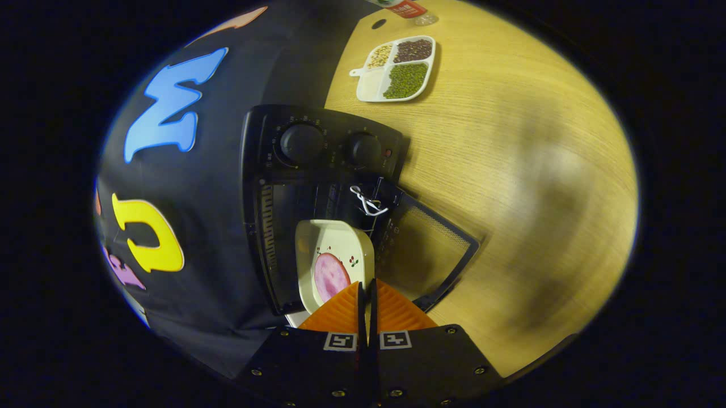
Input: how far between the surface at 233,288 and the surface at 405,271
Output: 57.9 centimetres
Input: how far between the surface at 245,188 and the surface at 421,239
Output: 16.8 centimetres
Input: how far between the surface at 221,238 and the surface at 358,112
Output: 50.4 centimetres
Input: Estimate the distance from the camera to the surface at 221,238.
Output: 39.8 centimetres
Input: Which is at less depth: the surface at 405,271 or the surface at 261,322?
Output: the surface at 405,271
